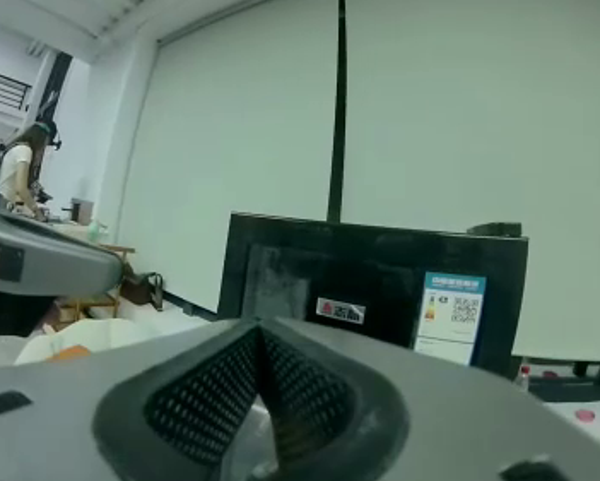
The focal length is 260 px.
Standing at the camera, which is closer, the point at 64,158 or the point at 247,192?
the point at 247,192

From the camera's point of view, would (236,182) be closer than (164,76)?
Yes

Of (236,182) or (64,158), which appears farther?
(64,158)

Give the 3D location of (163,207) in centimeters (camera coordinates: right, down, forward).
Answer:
(-90.6, -19.4, 156.5)

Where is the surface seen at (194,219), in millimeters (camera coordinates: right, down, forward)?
(-627, -109, 1455)

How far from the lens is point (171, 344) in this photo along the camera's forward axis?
0.283 feet

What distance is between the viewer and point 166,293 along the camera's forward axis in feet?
5.233

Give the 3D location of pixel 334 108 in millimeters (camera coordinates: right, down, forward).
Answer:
(176, -614, 1124)

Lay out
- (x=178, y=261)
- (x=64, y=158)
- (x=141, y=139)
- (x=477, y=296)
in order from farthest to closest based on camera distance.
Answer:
1. (x=64, y=158)
2. (x=141, y=139)
3. (x=178, y=261)
4. (x=477, y=296)

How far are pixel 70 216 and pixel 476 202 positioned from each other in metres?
2.667

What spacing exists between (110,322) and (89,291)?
1.368 m

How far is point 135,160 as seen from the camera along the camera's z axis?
1.711m

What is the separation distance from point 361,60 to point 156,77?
1.678 metres

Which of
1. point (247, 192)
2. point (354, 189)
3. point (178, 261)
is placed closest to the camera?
point (354, 189)

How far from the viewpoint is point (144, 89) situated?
1.680m

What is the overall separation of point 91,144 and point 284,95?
180.5 cm

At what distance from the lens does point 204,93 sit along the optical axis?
143.9 centimetres

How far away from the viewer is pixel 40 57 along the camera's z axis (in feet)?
10.814

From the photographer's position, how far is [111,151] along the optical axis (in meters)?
1.601

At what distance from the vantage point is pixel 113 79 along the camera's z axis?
1.618 metres

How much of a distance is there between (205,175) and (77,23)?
2419 mm

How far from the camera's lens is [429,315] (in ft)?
0.903

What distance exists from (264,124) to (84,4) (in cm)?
234.2
